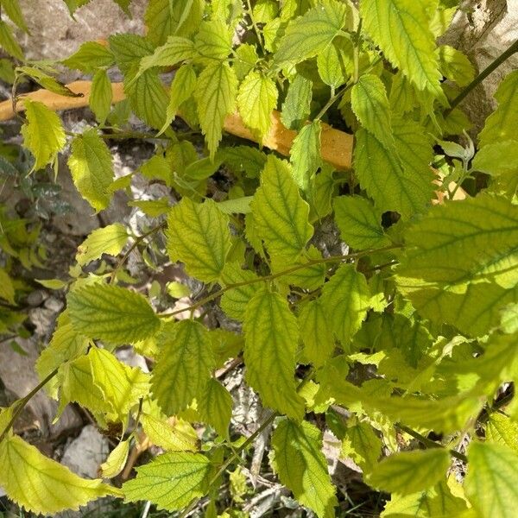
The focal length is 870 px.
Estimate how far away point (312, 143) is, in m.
0.480
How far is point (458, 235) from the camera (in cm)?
35.4
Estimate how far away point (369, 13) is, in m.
0.371
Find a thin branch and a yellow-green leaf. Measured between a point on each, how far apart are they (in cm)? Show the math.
Thin branch: at (278, 275), depth ≈ 41.9 cm
Yellow-green leaf: at (272, 351), depth ≈ 40.8 cm
Difference across the image ≈ 3.5 cm
Depth difference = 41.9 - 40.8 = 1.1 cm
Straight-line distance = √(difference across the image² + depth difference²) = √(3.5² + 1.1²) = 3.7 cm
